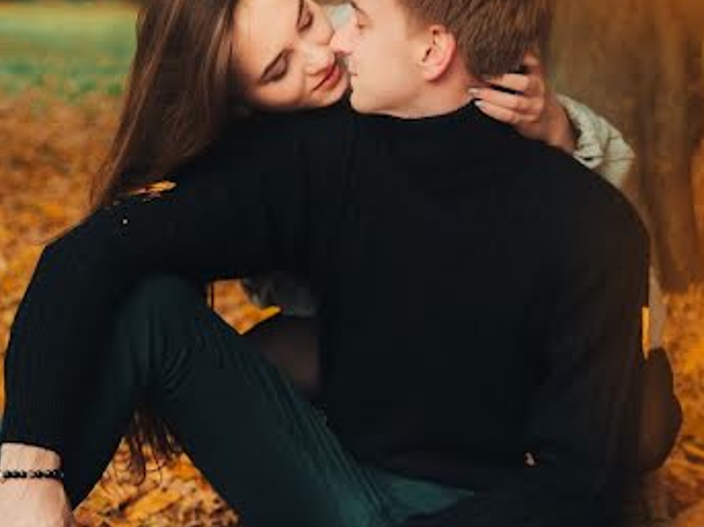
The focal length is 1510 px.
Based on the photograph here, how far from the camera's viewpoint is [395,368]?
2.93 m

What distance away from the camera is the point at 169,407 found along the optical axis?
2.91m

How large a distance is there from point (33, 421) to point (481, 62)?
3.42 feet

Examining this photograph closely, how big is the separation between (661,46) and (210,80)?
3270mm

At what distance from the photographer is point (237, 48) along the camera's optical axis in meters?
2.93

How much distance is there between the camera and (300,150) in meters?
2.90

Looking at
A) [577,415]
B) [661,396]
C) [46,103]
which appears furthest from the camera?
[46,103]

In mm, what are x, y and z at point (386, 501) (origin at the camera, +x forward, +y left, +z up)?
(2980, -69, -465)

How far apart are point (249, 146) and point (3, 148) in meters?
8.23

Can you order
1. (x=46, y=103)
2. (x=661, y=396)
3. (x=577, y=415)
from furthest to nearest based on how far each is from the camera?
(x=46, y=103) → (x=661, y=396) → (x=577, y=415)

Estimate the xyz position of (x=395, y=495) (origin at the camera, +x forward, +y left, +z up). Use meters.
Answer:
(2.98, -0.09, -0.45)

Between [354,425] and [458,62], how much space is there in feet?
2.48

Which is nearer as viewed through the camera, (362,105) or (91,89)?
(362,105)

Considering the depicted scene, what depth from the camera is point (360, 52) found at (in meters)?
2.82

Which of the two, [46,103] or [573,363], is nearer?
[573,363]

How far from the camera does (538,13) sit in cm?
287

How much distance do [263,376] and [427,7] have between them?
2.54 ft

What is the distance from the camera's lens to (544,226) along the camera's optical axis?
9.17 feet

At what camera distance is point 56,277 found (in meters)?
2.72

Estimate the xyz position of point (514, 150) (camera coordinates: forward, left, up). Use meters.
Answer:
(2.88, -0.31, 0.22)

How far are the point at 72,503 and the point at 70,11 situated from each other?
26.9 m

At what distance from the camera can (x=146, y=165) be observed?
2.94m

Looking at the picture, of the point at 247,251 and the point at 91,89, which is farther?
the point at 91,89
